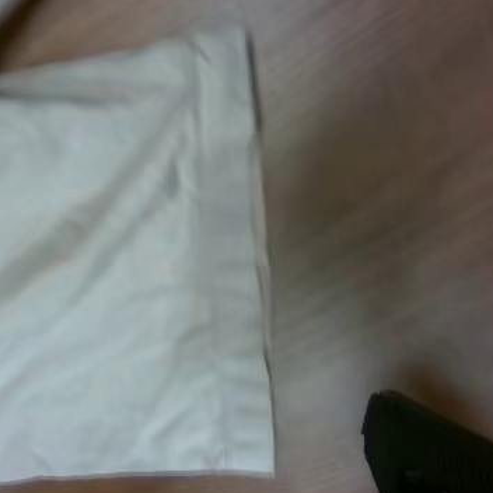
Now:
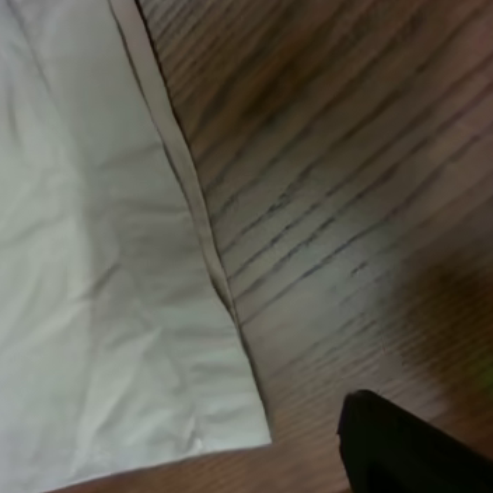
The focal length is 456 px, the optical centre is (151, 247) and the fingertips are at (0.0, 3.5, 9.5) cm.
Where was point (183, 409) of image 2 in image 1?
[218, 434]
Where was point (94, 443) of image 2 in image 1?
[147, 445]
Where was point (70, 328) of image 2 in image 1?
[159, 358]
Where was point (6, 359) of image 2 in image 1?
[105, 370]
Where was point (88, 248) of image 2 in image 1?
[189, 311]
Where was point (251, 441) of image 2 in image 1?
[260, 467]
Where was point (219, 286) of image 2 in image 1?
[267, 354]
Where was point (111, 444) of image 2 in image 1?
[159, 449]
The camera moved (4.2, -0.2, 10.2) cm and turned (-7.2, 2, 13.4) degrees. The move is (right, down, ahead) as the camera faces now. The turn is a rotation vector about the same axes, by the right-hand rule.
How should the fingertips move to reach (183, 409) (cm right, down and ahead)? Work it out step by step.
In image 1: (218, 434)
Lens distortion: small
With the camera's turn undone = (218, 434) rotated by (7.2, -2, -13.4) degrees = (233, 352)
Parallax in y = 352 − 409 = -57 px
Pixels from centre = 352 − 247 = 105 px
Depth = (focal length × move down − pixels from centre × move ahead) ÷ parallax = (456 × (-0.2) − 105 × 10.2) ÷ (-57) = (-91.2 − 1071) ÷ (-57) = -1162.2 ÷ (-57) = 20.4 cm
Right of the camera = (x − centre x) × depth ÷ focal length = (183 − 151) × 20.4 ÷ 456 = 1.4 cm
Down from the camera = (y − centre y) × depth ÷ focal length = (409 − 247) × 20.4 ÷ 456 = 7.2 cm
From the fingertips = (right, down, depth) − fingertips = (1.4, 7.2, 20.4) − (0.0, 3.5, 9.5) = (1.4, 3.7, 10.9) cm
Would the fingertips close on that exact spot? no
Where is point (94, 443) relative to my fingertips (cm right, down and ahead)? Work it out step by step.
In image 1: (147, 445)
Lens distortion: small
With the camera's turn undone = (147, 445) rotated by (7.2, -2, -13.4) degrees = (169, 378)
Parallax in x = 169 − 94 = 75 px
Pixels from centre = 169 − 151 = 18 px
Depth = (focal length × move right − pixels from centre × move ahead) ÷ parallax = (456 × 4.2 − 18 × 10.2) ÷ 75 = (1915.2 − 183.6) ÷ 75 = 1731.6 ÷ 75 = 23.1 cm
Right of the camera = (x − centre x) × depth ÷ focal length = (94 − 151) × 23.1 ÷ 456 = -2.9 cm
Down from the camera = (y − centre y) × depth ÷ focal length = (443 − 247) × 23.1 ÷ 456 = 9.9 cm
From the fingertips = (right, down, depth) − fingertips = (-2.9, 9.9, 23.1) − (0.0, 3.5, 9.5) = (-2.9, 6.4, 13.6) cm
Would the fingertips close on that exact spot? no
